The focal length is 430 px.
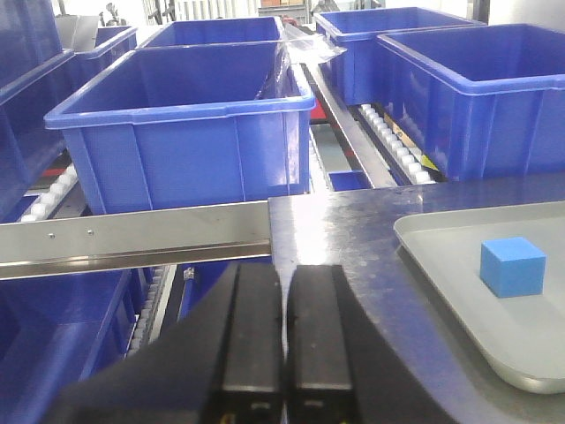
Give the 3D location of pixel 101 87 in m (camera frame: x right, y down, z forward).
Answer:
(-0.291, -0.180, 0.741)

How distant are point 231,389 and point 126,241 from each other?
0.615 meters

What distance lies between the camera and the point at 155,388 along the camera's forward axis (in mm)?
65

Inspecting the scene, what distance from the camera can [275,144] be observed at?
1.981 feet

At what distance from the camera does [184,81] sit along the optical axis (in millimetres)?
1001

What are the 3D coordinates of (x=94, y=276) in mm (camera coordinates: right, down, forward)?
(-480, 225, 1177)

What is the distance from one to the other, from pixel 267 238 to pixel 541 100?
42.2 centimetres

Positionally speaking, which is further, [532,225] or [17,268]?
[17,268]

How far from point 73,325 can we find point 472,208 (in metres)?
1.112

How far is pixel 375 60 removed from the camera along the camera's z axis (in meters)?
1.028

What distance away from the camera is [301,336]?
0.086m

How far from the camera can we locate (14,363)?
3.598 feet

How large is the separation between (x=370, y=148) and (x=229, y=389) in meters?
0.725

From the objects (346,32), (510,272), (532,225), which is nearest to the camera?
(510,272)

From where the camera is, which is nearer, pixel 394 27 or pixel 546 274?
pixel 546 274

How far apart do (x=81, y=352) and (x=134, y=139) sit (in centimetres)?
78.2

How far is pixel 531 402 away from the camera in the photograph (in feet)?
0.885

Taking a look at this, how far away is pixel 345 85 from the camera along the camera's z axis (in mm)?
1068

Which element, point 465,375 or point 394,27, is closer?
point 465,375

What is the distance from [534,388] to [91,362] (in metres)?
0.865

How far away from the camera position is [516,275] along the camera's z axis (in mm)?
347

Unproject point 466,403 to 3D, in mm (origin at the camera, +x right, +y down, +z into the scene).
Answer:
(119, 130, 273)

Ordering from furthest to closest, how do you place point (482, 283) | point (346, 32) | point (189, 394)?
point (346, 32)
point (482, 283)
point (189, 394)
